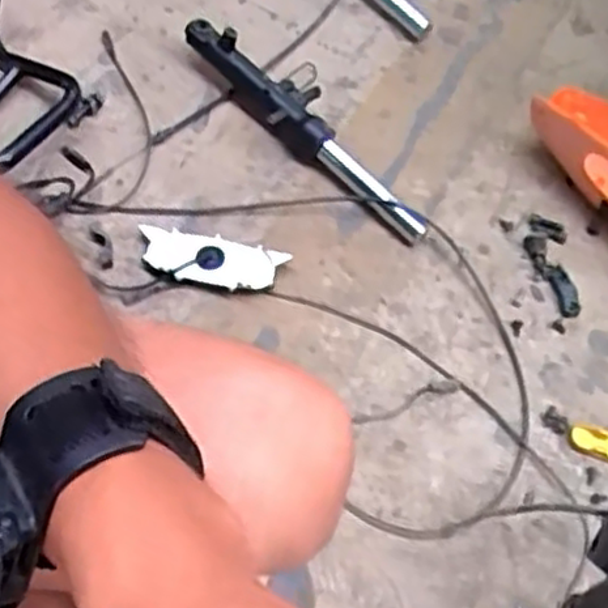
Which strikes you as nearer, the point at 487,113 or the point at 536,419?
the point at 536,419

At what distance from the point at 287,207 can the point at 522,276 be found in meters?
0.248

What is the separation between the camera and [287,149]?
2.954ft

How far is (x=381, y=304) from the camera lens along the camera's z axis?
2.798ft

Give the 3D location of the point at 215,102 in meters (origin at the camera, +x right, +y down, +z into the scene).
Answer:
(-0.096, -0.218, 0.920)

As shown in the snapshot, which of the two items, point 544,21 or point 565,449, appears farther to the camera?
point 544,21

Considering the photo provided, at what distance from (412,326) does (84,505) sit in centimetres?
61.4

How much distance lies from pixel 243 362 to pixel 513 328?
1.784 feet

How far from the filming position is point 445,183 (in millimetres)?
898

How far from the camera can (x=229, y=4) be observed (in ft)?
3.192

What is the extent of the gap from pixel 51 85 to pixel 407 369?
46.6 cm

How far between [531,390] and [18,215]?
60.0 centimetres

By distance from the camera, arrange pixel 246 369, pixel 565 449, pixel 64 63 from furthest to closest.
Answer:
1. pixel 64 63
2. pixel 565 449
3. pixel 246 369

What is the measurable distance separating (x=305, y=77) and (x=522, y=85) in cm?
24.6

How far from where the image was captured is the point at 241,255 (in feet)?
2.725

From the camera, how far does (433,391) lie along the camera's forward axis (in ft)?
2.646

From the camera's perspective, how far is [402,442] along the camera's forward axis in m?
0.785

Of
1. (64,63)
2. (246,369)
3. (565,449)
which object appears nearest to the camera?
(246,369)

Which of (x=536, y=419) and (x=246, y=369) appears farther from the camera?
(x=536, y=419)

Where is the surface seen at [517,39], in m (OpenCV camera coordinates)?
(0.245, -0.304, 0.978)

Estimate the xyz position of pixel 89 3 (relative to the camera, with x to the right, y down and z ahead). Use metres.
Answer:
(-0.242, -0.340, 0.952)

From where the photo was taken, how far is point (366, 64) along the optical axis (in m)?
0.949

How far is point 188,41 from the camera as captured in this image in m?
0.911
